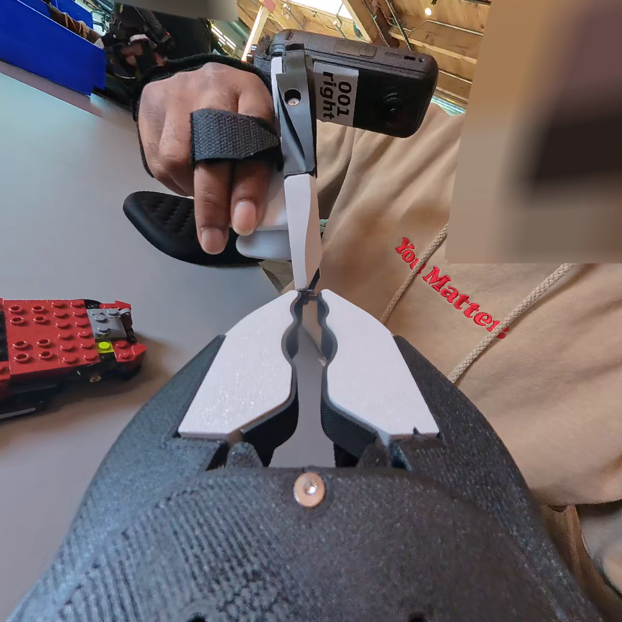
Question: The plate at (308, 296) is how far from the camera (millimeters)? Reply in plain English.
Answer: In this image, the depth of the plate at (308, 296) is roughly 142 mm.

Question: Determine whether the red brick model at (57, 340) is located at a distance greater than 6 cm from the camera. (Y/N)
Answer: Y

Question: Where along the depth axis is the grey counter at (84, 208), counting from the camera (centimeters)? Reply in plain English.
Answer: The camera is separated from the grey counter at (84, 208) by 26.4 cm.

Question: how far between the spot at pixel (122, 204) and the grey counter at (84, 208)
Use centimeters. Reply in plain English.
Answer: The estimated distance from the grey counter at (84, 208) to the spot at pixel (122, 204) is 4.7 cm.

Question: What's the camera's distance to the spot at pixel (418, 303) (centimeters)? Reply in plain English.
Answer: The spot at pixel (418, 303) has a depth from the camera of 25.1 cm.

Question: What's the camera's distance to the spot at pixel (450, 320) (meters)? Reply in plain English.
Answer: The spot at pixel (450, 320) has a depth from the camera of 0.234 m.

